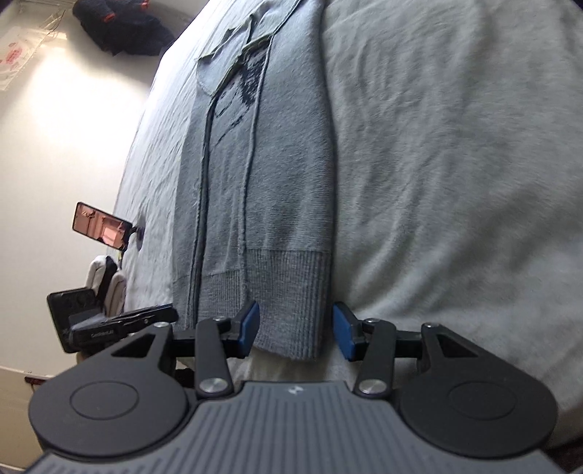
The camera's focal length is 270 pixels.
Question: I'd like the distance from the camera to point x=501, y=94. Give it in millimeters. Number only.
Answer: 89

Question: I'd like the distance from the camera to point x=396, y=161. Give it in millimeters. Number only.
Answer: 132

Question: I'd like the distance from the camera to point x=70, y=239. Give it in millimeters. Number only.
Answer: 1234

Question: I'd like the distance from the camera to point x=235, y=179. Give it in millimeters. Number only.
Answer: 243

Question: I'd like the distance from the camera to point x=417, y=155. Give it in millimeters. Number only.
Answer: 123

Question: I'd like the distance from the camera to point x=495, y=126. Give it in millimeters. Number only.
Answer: 92

